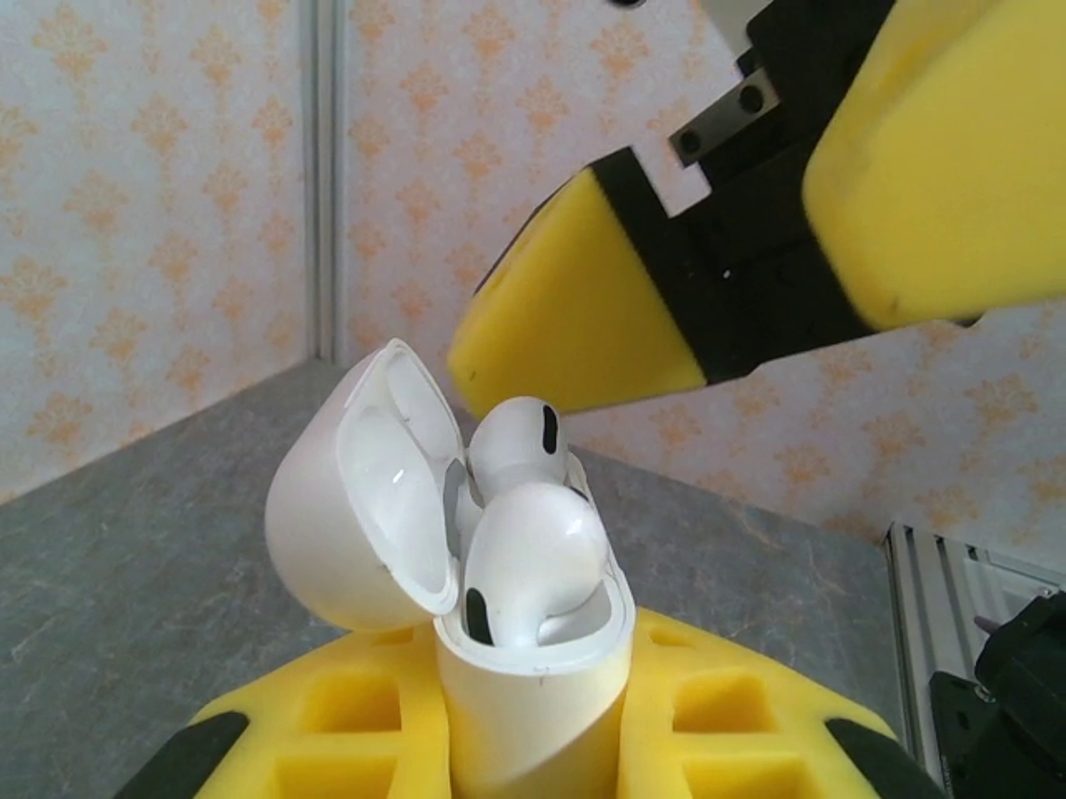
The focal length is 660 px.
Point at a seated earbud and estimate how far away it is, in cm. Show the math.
Location: (538, 548)
Edges: (465, 565), (605, 565)
Span in pixels = 605 - 465 = 140 px
Actual span: about 1.4 cm
Distance from the camera = focal length * actual span / span in pixels = 660 * 1.4 / 140 = 6.6 cm
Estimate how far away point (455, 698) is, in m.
0.06
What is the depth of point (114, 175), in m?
0.58
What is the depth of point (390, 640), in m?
0.07
